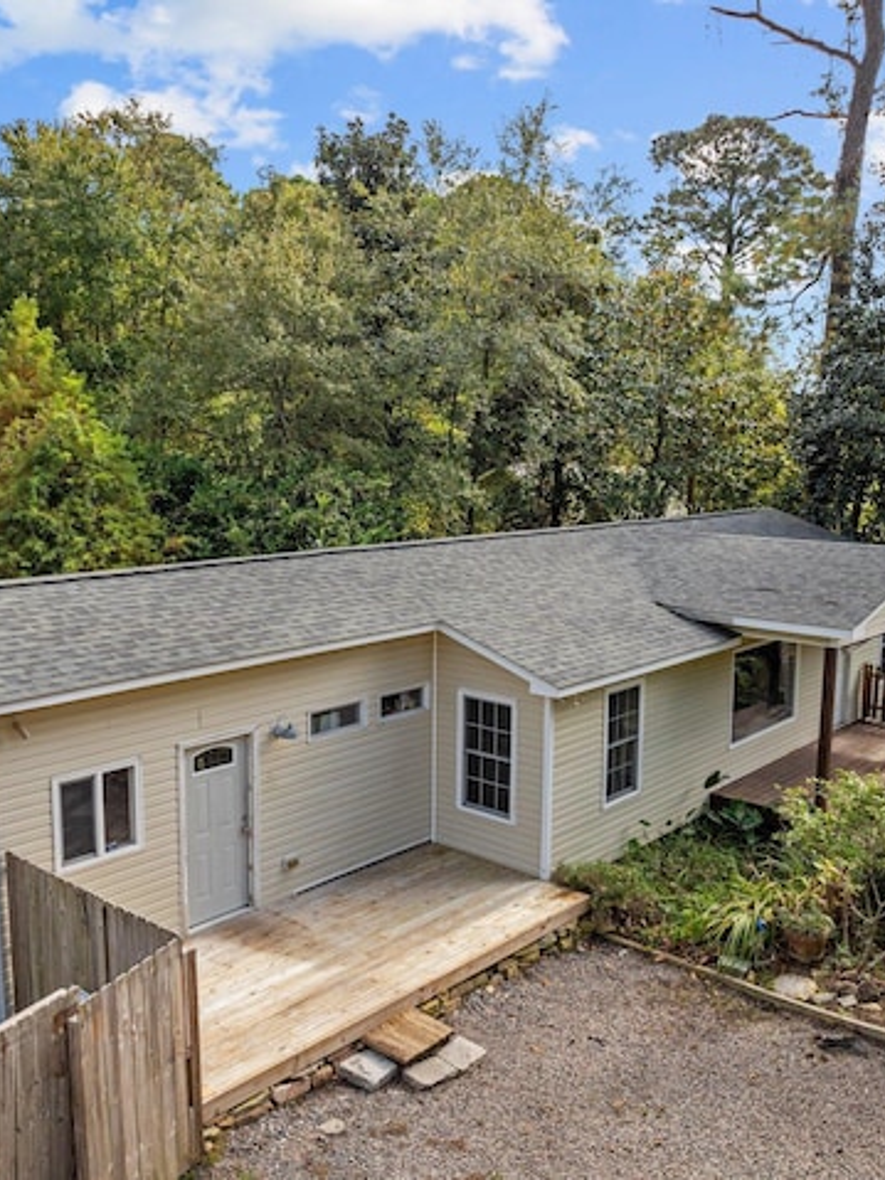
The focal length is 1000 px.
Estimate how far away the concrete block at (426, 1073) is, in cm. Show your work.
Edge pixels: (406, 1084), (451, 1063)
Physical span ≈ 36.5 cm
Span in pixels = √((451 - 406)² + (1084 - 1063)²) = 50 px
Depth = focal length · physical span / span in pixels = 1000 · 36.5 / 50 = 730.0 cm
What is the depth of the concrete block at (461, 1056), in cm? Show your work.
Edge pixels: (446, 1043), (480, 1063)
Physical span ≈ 29.8 cm
Span in pixels = √((480 - 446)² + (1063 - 1043)²) = 39 px
Depth = focal length · physical span / span in pixels = 1000 · 29.8 / 39 = 764.1 cm
